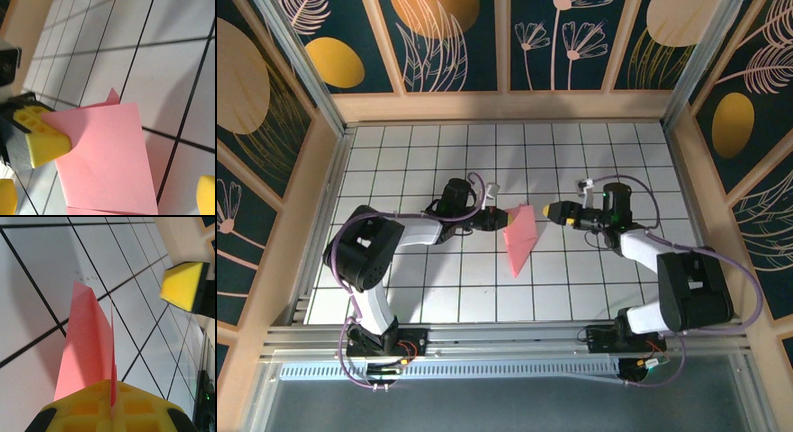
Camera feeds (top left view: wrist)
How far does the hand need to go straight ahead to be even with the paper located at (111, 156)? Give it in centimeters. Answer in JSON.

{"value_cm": 7.3}

